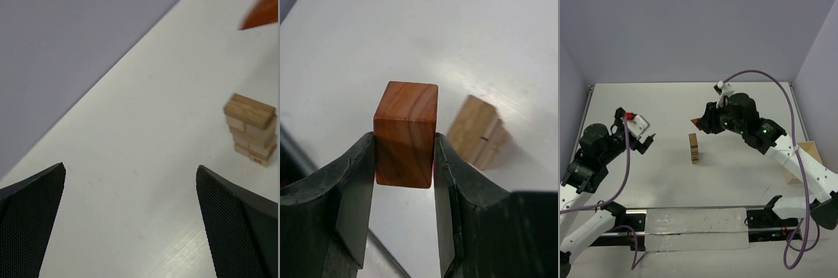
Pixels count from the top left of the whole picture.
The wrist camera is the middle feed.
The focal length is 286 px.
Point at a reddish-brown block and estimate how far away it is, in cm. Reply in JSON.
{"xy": [405, 134], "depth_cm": 13.6}
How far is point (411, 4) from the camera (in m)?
0.53
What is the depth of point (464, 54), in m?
0.46
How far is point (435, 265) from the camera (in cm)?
40.7
